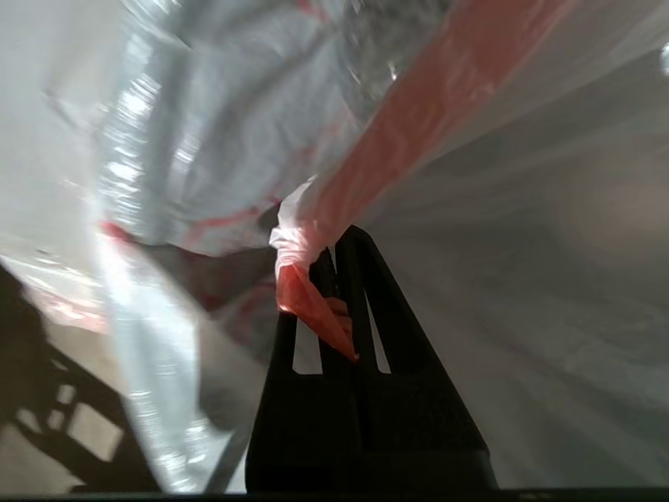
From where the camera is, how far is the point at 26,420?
1.954 feet

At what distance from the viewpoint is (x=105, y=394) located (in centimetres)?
53.5

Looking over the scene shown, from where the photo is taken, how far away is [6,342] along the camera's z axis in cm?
57.6

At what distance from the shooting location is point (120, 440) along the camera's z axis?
0.542 m

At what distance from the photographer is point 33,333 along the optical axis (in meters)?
0.557

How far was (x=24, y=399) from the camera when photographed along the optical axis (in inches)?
23.12

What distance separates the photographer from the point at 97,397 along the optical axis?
0.540m

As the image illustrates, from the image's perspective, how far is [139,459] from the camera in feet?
1.762

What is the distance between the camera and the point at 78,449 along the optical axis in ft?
1.873
